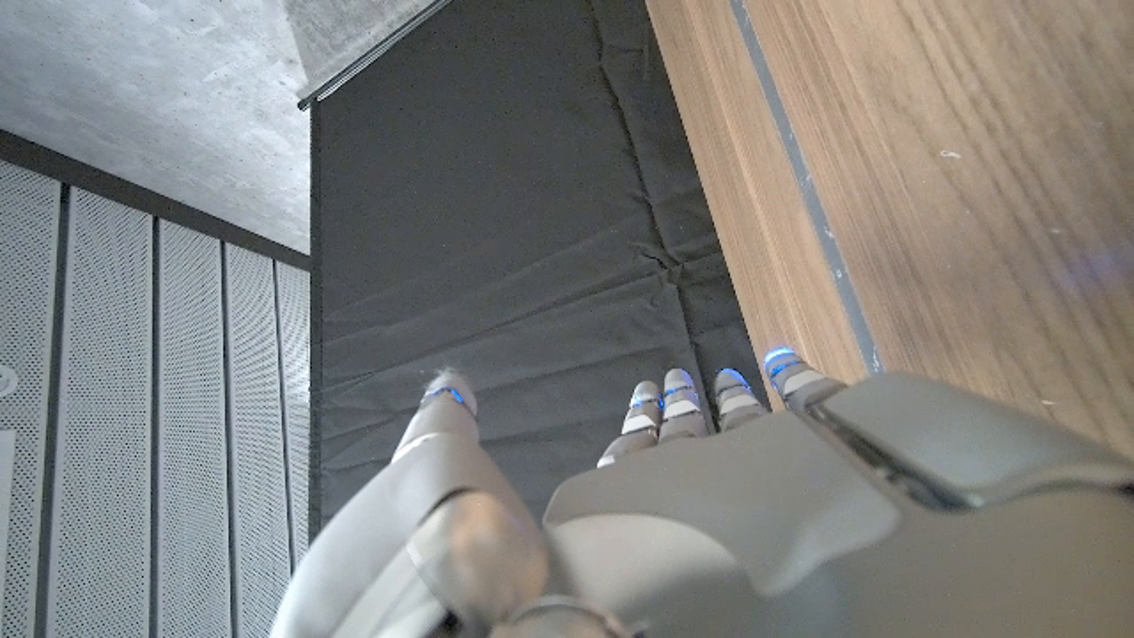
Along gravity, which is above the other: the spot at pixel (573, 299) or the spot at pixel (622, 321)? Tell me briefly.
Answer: The one that's higher is the spot at pixel (573, 299).
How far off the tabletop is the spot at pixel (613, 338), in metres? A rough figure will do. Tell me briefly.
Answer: Measured up from the tabletop, the spot at pixel (613, 338) is at 0.17 metres.
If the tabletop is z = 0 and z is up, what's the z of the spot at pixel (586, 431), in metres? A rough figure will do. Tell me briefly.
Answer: Relative to the tabletop, the height of the spot at pixel (586, 431) is 0.25 metres.
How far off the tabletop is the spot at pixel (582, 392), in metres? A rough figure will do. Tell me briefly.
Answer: The spot at pixel (582, 392) is 0.24 metres above the tabletop.
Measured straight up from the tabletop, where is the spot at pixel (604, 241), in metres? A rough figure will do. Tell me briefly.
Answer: Measured up from the tabletop, the spot at pixel (604, 241) is at 0.15 metres.
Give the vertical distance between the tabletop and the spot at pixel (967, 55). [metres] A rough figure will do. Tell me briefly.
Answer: Relative to the tabletop, the height of the spot at pixel (967, 55) is 0.00 metres.
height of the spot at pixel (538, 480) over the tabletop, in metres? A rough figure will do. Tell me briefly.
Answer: Relative to the tabletop, the height of the spot at pixel (538, 480) is 0.35 metres.
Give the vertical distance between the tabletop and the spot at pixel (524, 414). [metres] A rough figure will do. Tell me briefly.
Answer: Measured up from the tabletop, the spot at pixel (524, 414) is at 0.35 metres.
